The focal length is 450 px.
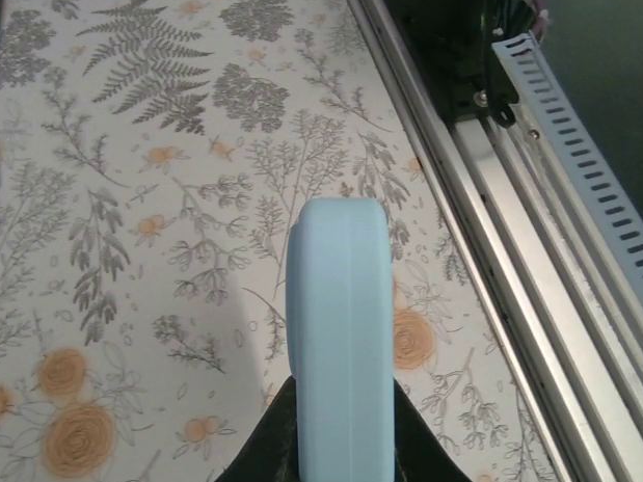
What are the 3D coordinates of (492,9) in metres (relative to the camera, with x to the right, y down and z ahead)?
(0.139, -0.187, 0.356)

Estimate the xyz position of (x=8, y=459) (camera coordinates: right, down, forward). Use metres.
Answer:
(-0.174, 0.122, 0.252)

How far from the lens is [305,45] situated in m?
0.389

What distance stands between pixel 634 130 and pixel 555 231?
13.4 cm

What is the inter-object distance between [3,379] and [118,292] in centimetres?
7.9

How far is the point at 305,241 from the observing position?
0.195ft

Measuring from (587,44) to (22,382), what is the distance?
52.5 cm

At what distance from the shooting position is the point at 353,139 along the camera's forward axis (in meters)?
0.355

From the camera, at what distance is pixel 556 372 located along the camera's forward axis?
0.957ft

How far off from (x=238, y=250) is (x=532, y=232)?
21.6cm

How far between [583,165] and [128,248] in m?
0.353

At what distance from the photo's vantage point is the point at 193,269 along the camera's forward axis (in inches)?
11.93

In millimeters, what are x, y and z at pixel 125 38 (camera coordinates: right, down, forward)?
(-164, -169, 375)

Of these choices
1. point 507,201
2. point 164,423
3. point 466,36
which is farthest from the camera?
point 466,36

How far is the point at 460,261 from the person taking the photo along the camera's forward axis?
0.321 metres

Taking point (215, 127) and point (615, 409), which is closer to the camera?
point (615, 409)

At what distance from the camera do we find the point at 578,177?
352mm

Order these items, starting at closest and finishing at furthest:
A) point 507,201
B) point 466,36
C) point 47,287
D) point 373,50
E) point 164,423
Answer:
1. point 164,423
2. point 47,287
3. point 507,201
4. point 466,36
5. point 373,50

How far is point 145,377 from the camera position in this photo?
274mm

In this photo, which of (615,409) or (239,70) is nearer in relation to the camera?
(615,409)

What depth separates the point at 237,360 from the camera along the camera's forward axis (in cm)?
28.2

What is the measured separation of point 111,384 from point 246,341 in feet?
0.272

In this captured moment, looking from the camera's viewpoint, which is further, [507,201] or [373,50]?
[373,50]
